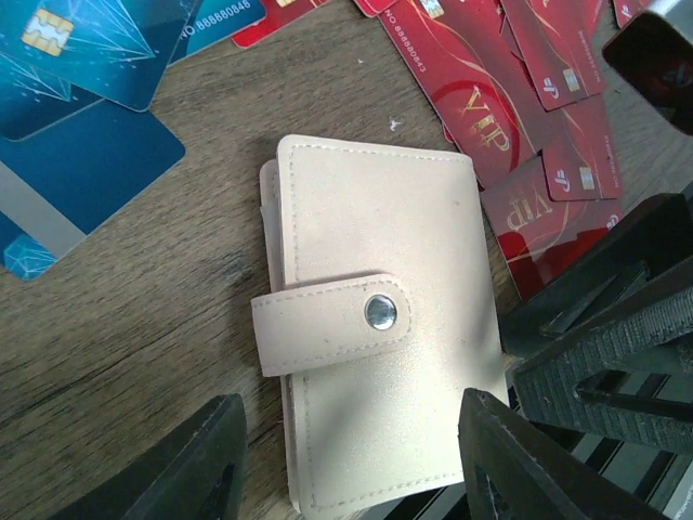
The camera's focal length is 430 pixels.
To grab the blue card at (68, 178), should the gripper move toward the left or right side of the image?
Left.
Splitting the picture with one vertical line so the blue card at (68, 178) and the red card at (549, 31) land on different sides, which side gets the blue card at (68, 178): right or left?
Left.
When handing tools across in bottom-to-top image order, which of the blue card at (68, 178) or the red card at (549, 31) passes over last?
The red card.
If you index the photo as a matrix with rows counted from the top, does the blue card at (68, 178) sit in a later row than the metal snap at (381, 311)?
No.
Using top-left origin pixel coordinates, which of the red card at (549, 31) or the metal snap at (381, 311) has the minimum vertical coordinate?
The red card.
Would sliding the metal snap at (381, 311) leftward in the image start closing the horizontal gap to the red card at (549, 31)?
No.
